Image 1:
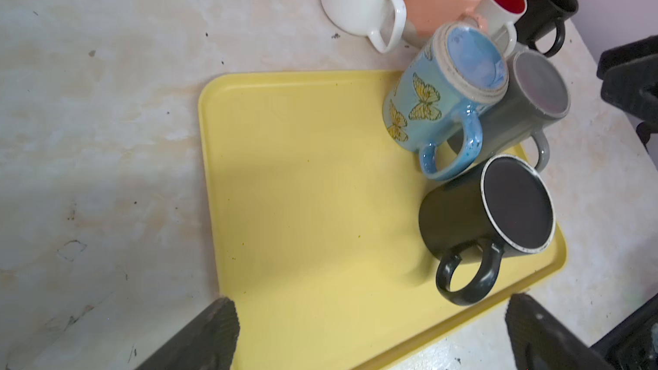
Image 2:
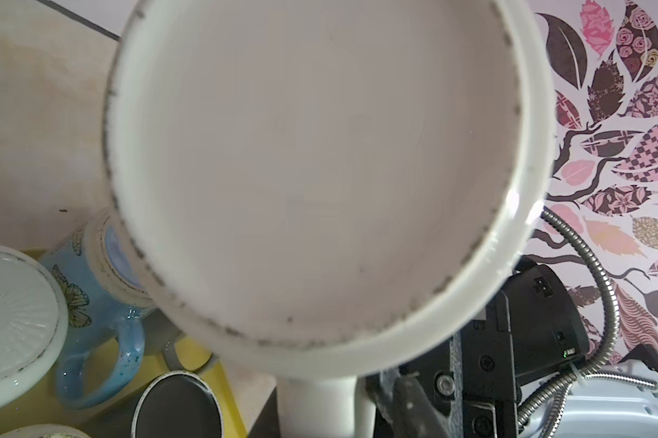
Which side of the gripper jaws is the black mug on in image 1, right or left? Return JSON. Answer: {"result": "right"}
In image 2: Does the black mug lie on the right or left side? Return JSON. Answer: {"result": "left"}
